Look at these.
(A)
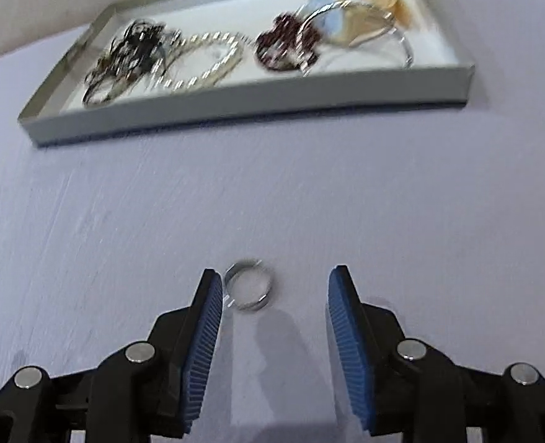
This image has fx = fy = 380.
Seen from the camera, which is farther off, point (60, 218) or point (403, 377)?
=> point (60, 218)
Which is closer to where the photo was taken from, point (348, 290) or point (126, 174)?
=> point (348, 290)
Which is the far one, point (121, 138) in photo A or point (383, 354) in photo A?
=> point (121, 138) in photo A
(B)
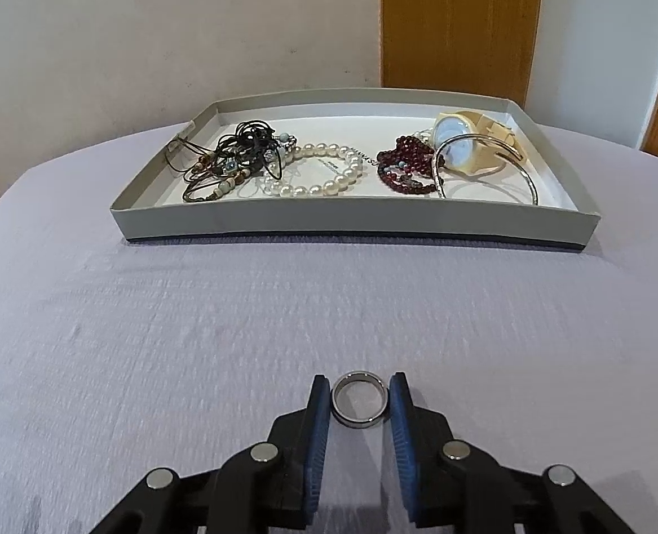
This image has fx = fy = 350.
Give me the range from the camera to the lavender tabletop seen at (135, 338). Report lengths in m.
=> around 0.154 metres
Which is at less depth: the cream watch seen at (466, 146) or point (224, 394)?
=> point (224, 394)
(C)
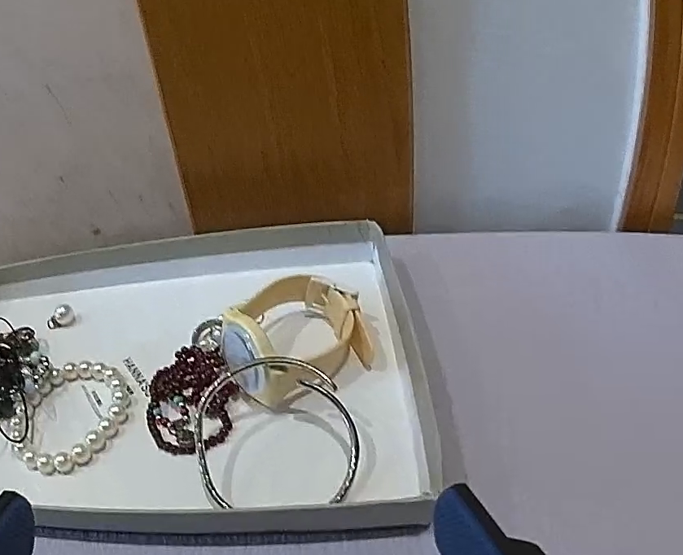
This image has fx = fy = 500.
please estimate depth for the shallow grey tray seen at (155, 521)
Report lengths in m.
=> around 0.166 metres
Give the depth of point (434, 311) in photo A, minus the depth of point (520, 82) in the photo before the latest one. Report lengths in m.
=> -0.170 metres
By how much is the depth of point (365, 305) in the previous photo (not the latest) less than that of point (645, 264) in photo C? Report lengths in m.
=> 0.182 metres
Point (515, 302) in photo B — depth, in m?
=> around 0.149 metres
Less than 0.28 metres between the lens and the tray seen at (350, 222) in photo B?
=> yes
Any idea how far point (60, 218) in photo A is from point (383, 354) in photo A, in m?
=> around 0.189 metres
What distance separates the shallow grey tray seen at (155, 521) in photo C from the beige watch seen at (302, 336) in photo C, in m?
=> around 0.134 metres
